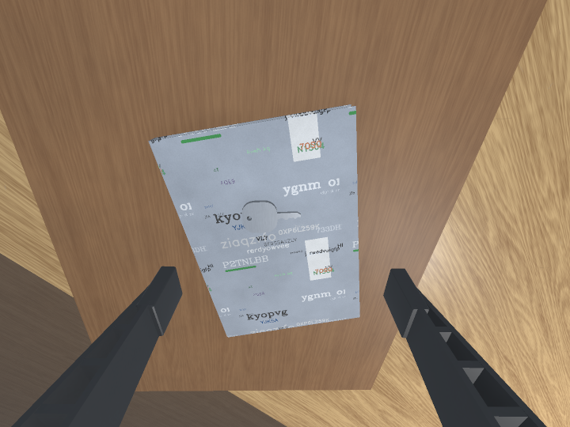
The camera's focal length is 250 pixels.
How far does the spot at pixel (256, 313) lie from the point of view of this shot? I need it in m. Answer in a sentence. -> The image puts the spot at pixel (256, 313) at a depth of 0.253 m.
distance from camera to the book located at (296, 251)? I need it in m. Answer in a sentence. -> The depth at the book located at (296, 251) is 0.220 m.
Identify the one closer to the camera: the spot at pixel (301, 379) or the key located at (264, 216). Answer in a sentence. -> Checking the spot at pixel (301, 379) against the key located at (264, 216), the one with less depth is the key located at (264, 216).
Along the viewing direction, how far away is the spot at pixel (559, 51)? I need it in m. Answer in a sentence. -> The spot at pixel (559, 51) is at a depth of 0.171 m.
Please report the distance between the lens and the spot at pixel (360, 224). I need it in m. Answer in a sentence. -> From the lens, the spot at pixel (360, 224) is about 0.225 m away.
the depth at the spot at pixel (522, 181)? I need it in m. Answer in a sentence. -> In camera coordinates, the spot at pixel (522, 181) has a depth of 0.215 m.
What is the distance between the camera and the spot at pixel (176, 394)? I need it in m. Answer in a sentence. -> Relative to the camera, the spot at pixel (176, 394) sits at a depth of 1.599 m.
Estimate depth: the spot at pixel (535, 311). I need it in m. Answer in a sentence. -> The distance from the camera to the spot at pixel (535, 311) comes out to 0.296 m.
